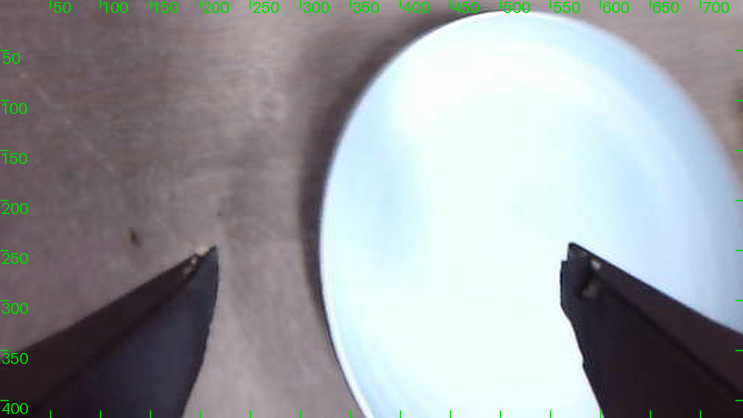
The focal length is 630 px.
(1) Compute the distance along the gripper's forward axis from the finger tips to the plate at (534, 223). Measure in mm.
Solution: About 125 mm
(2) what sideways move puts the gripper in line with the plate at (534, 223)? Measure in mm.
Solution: Right: 61 mm
